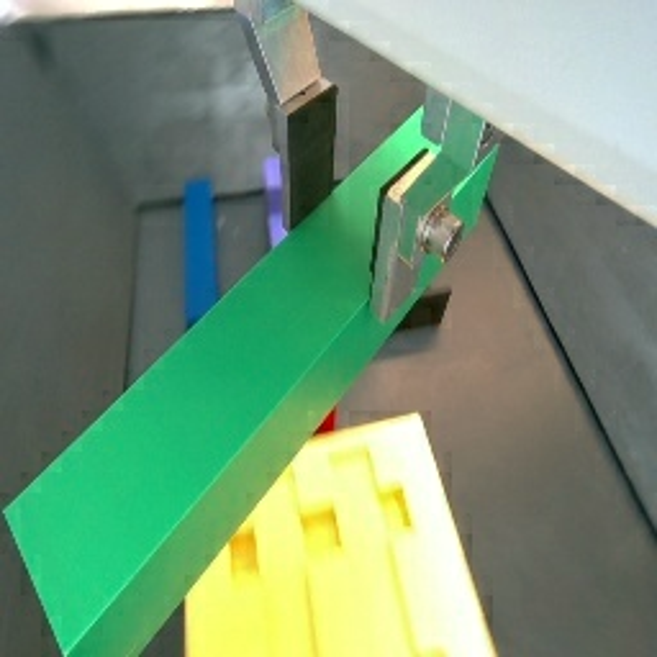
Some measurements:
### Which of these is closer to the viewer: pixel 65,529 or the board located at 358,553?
Pixel 65,529, it seems.

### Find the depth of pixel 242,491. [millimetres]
I'd say 136 millimetres.

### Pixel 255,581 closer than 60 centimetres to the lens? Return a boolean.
true

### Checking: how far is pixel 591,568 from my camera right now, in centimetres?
Depth: 39 centimetres.

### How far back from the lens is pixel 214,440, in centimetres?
I'd say 12 centimetres.

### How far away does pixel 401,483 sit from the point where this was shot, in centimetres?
37 centimetres or so.

